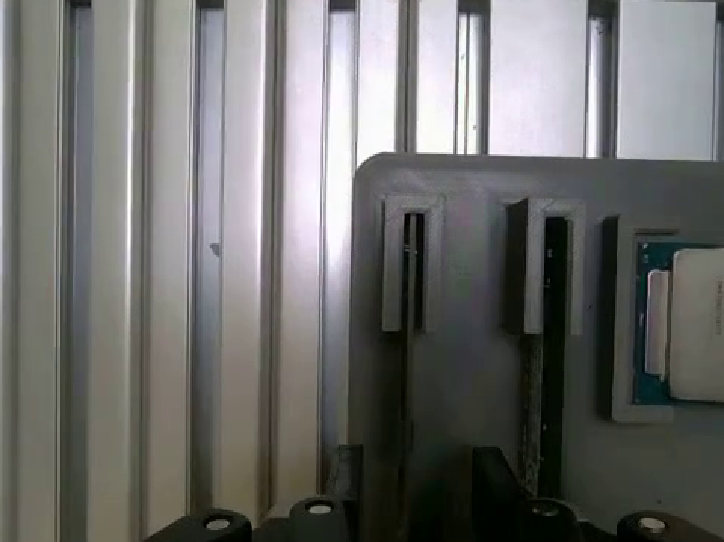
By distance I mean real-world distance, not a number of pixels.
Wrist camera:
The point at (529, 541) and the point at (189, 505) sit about 12.6 cm from each other.
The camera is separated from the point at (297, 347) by 18.5 cm.
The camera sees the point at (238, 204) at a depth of 18.5 cm.
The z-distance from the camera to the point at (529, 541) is 9.3 cm.
